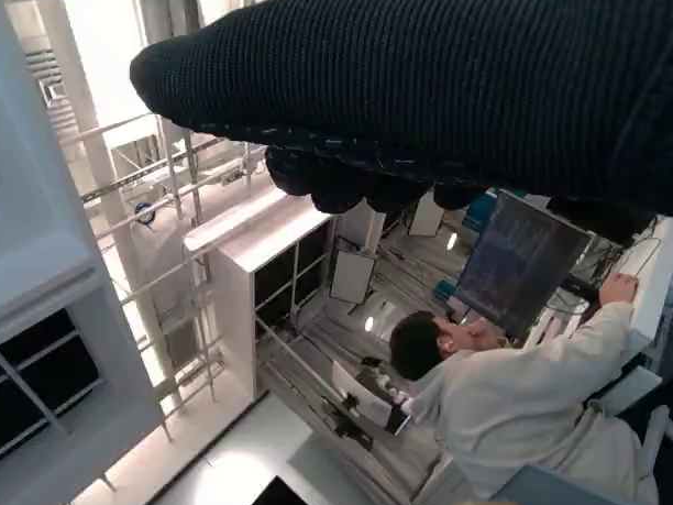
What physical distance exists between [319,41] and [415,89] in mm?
17

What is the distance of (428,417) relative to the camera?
3.657 ft

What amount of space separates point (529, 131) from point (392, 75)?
21 millimetres

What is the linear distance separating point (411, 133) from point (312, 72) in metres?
0.019

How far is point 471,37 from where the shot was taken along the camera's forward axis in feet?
0.200

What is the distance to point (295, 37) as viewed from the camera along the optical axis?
0.071 meters

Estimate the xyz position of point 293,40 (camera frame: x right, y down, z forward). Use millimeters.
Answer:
(-7, -34, 71)

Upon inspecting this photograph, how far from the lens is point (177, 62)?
3.30 inches

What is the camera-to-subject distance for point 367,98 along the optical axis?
0.069m

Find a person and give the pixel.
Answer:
(504, 399)

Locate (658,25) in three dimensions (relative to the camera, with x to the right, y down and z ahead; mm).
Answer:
(36, -26, 50)

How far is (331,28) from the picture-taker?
0.068m

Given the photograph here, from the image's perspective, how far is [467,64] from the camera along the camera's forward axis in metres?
0.061

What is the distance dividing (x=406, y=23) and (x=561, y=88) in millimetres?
24

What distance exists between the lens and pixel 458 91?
0.063 meters
